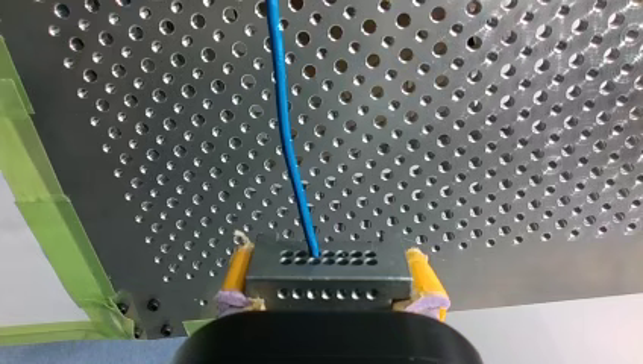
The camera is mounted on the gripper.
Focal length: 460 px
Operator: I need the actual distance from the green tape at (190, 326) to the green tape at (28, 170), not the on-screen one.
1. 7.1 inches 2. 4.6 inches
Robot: 1. 7.1 inches
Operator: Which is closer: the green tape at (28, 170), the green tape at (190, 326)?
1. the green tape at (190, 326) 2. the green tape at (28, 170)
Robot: 2. the green tape at (28, 170)
